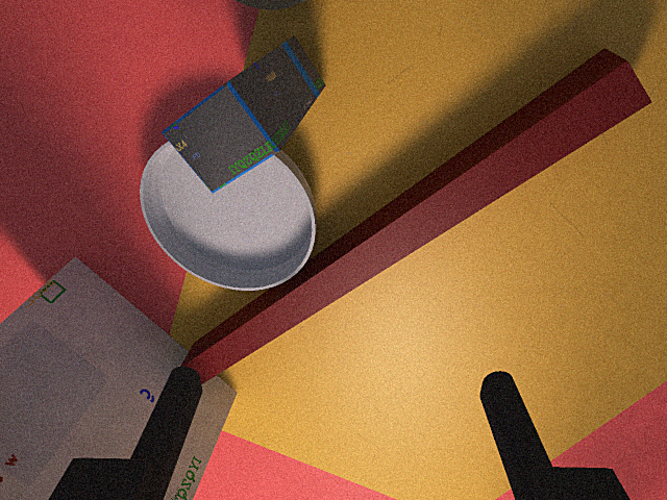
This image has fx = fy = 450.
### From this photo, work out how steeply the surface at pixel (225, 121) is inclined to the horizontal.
~0°

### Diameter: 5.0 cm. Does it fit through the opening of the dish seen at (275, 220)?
yep

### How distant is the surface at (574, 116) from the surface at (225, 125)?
~12.4 cm

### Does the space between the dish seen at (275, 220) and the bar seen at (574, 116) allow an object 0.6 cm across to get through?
nope

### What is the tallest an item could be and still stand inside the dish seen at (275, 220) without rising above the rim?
~1.3 cm

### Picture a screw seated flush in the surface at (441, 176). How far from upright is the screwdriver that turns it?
~90°

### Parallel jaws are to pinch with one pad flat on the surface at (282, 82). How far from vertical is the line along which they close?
~90°

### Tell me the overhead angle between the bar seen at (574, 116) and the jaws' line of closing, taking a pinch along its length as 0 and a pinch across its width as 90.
~44°

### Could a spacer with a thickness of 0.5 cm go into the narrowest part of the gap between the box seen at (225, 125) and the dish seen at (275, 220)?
yep

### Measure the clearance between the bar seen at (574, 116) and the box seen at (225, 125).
~6.1 cm

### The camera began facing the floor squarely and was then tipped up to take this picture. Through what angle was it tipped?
~35°

